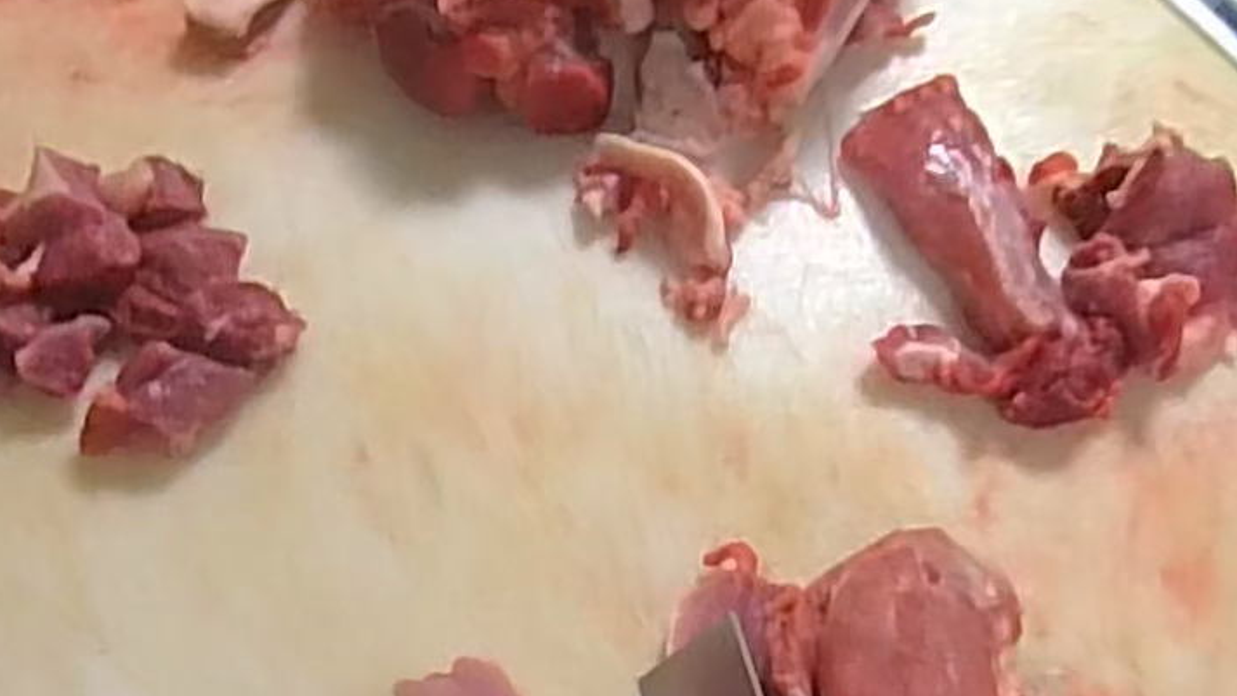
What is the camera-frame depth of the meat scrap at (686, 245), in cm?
69.4
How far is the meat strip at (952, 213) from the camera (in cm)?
69.2
